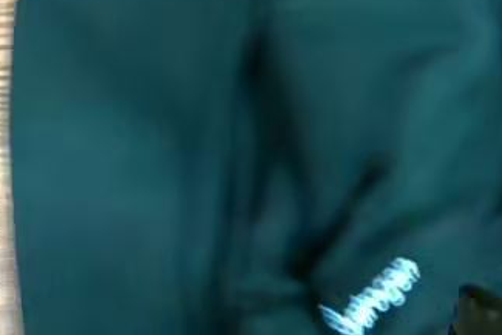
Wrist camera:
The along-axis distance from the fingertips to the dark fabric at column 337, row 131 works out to 8.7 centimeters.
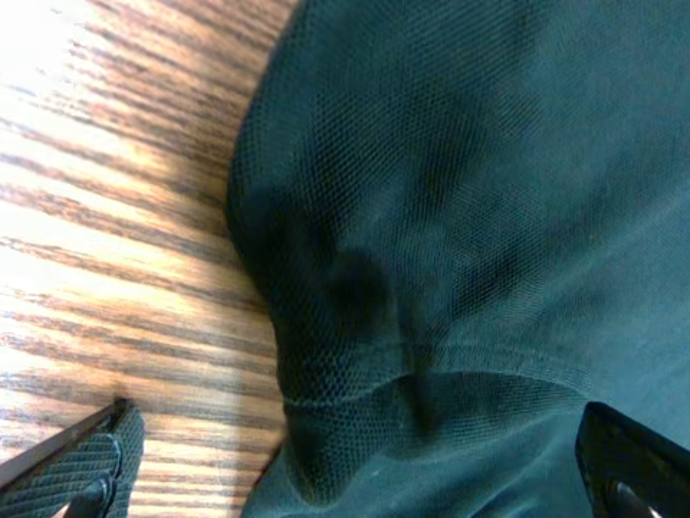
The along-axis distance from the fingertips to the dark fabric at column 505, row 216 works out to 2.6 centimeters.
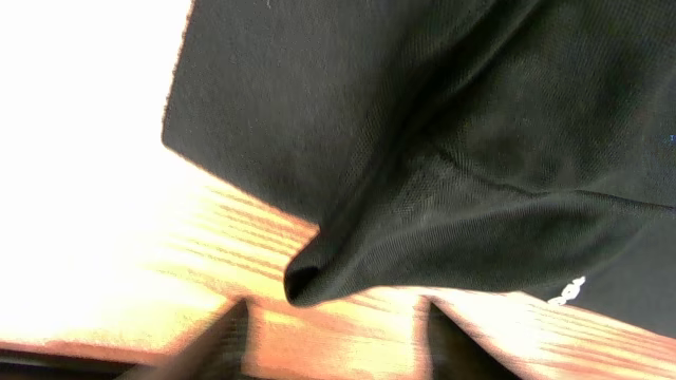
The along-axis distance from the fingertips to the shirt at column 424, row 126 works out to 4.5 centimeters.
